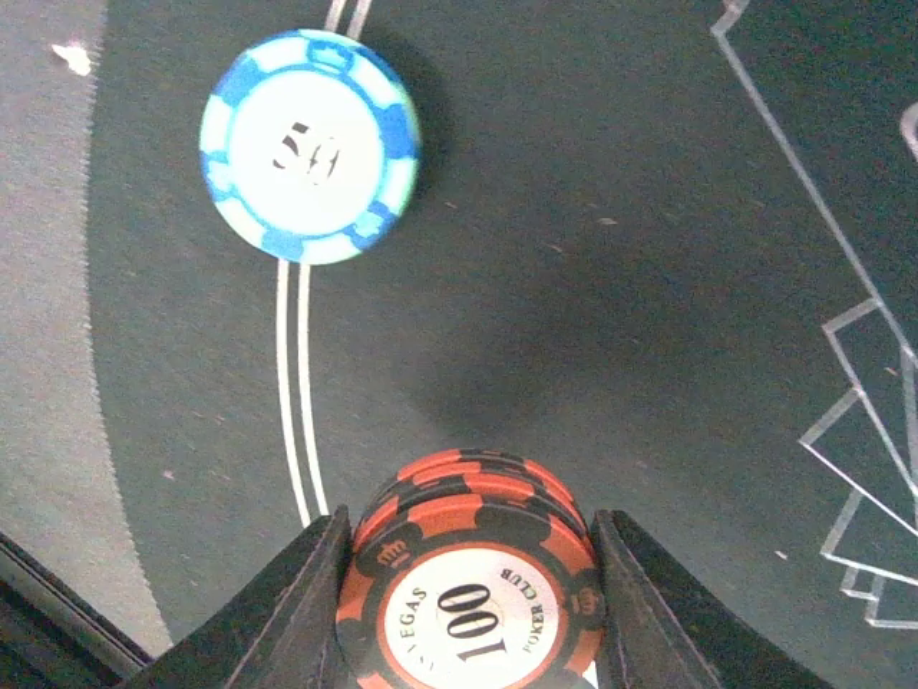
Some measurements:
From this photo, how wide is the blue disc? Use a full sentence. The blue disc has a width of 1.6 inches.
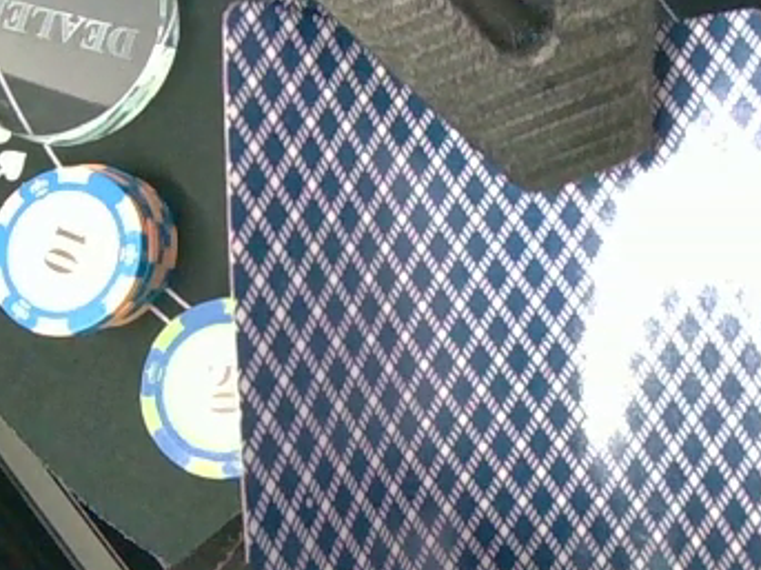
From this photo, how wide is the blue-and-white poker chip at (67, 233)? Use a full sentence. The blue-and-white poker chip at (67, 233) has a width of 1.6 inches.
